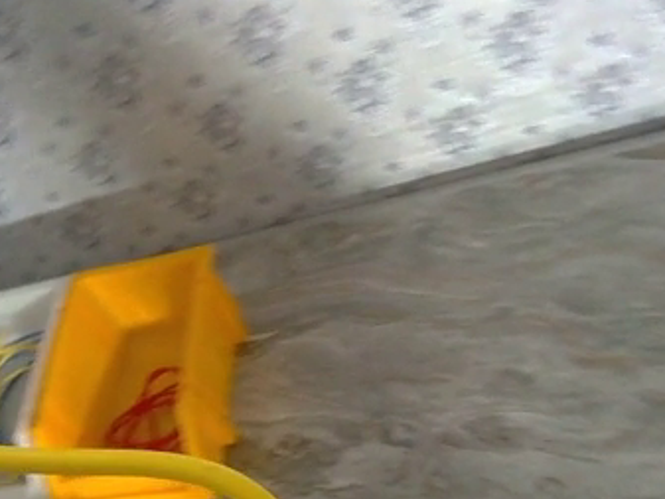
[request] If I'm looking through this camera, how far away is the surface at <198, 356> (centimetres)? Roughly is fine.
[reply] The depth is 51 cm.
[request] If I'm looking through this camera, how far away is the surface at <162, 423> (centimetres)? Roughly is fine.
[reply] The depth is 57 cm.
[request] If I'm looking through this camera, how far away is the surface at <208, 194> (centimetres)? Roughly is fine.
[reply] The depth is 68 cm.
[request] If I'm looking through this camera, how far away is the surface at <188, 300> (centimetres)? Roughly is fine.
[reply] The depth is 61 cm.
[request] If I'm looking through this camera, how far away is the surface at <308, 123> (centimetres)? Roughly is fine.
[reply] The depth is 63 cm.
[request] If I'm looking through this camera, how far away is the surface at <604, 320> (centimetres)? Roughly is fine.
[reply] The depth is 51 cm.
